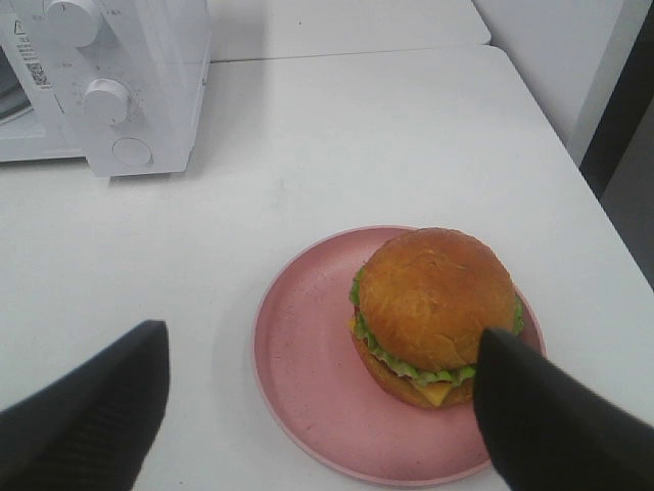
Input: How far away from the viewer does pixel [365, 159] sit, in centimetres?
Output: 55.3
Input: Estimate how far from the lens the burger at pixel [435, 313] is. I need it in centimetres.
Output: 30.9
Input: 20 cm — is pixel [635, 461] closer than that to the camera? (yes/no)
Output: yes
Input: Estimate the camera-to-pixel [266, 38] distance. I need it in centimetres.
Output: 74.0
